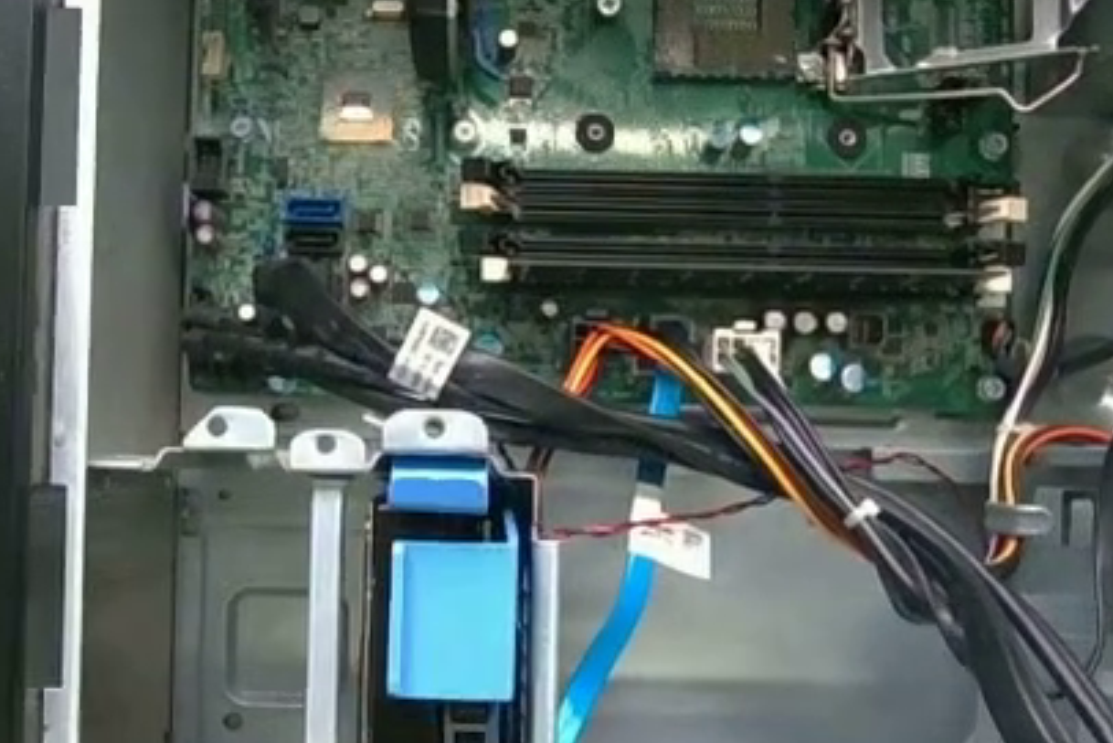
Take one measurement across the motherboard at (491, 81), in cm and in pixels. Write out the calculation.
Actual size ~ 22.8 cm
Edge pixels: (195, 75), (990, 92)
Size in the image = sqrt((990 - 195)**2 + (92 - 75)**2) = 795 px
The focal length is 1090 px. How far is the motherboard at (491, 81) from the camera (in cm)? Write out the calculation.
Distance from the camera = focal length * actual size / size in the image = 1090 * 22.8 / 795 = 31.3 cm
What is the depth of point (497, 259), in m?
0.301
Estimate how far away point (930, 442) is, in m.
0.325
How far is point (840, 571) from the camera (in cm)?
33.7
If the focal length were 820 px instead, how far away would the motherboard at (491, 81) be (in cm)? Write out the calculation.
Distance from the camera = focal length * actual size / size in the image = 820 * 22.8 / 795 = 23.5 cm
